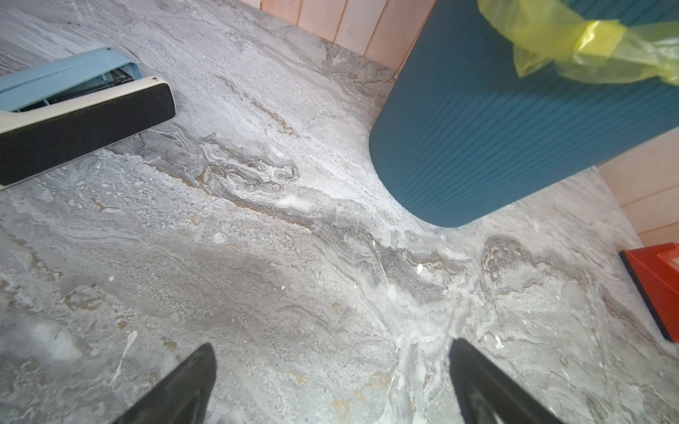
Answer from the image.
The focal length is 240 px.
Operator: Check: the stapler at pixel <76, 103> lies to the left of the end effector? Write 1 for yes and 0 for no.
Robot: 1
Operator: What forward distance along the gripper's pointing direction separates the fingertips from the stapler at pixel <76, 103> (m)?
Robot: 0.139
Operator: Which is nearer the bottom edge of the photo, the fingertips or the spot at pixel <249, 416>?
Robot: the spot at pixel <249, 416>
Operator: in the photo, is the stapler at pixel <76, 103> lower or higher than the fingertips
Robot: higher
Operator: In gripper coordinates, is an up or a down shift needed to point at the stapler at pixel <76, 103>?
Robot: up
